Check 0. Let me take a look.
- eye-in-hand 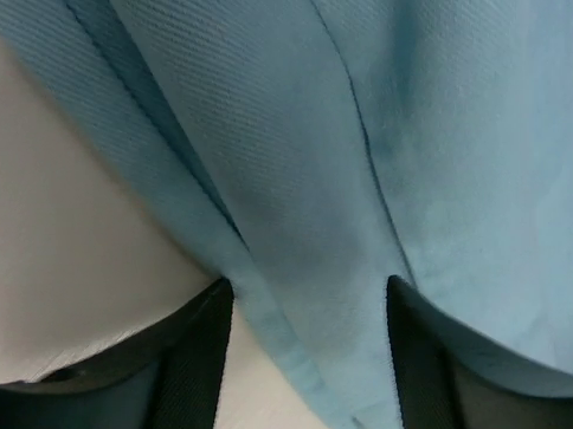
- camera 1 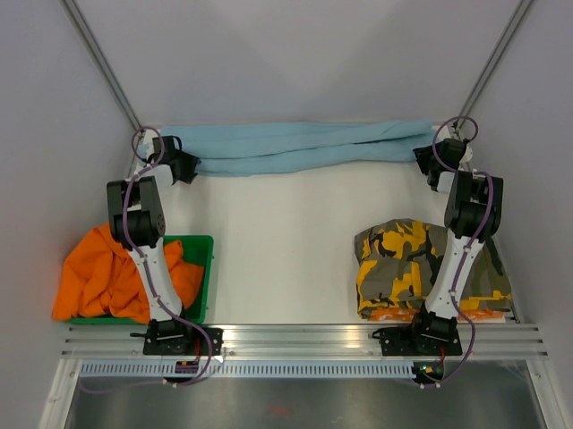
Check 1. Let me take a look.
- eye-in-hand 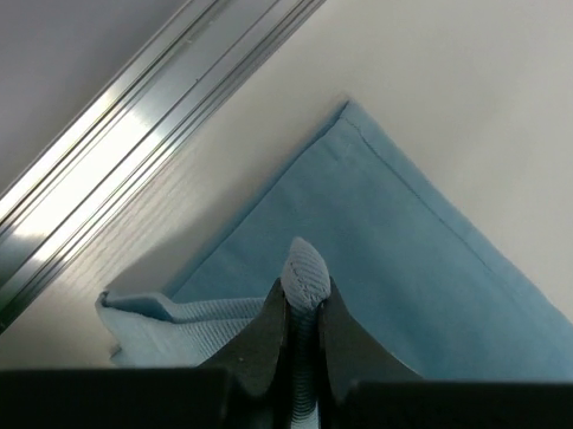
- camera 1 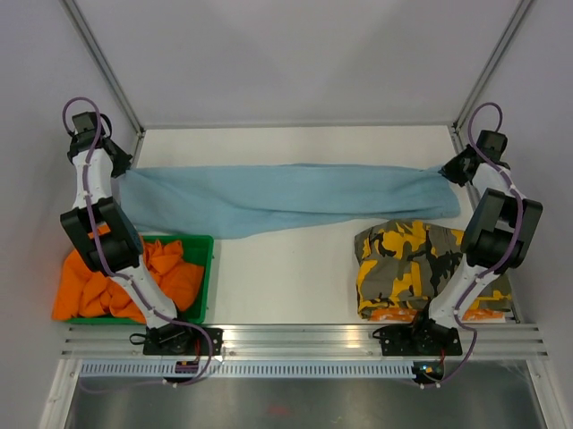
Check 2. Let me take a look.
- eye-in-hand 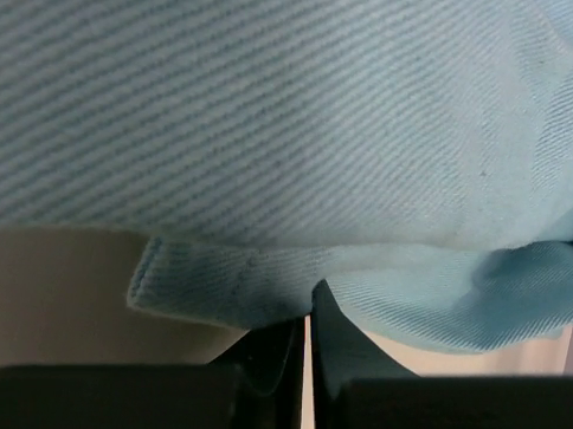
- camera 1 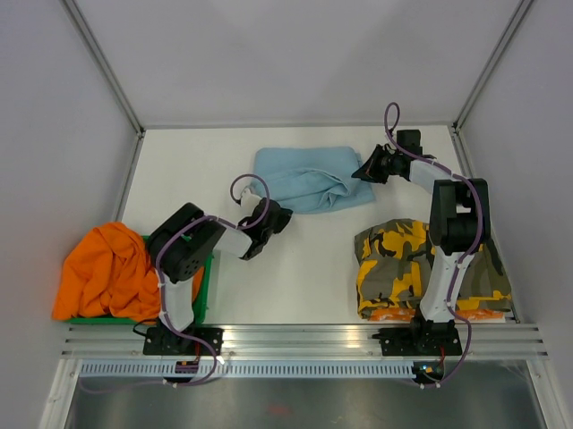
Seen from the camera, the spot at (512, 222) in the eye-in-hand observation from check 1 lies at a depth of 32.4 cm.
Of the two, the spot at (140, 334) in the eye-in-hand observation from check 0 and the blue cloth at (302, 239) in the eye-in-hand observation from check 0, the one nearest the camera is the spot at (140, 334) in the eye-in-hand observation from check 0.
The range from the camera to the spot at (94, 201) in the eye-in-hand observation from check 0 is 11.4 cm.
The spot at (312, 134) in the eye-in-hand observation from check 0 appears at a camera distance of 13.9 cm.
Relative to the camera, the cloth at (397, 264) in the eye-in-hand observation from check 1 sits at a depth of 30.8 cm.
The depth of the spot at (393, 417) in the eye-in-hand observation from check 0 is 23.3 cm.
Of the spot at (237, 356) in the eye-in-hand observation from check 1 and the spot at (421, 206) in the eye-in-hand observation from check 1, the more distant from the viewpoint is the spot at (421, 206) in the eye-in-hand observation from check 1.
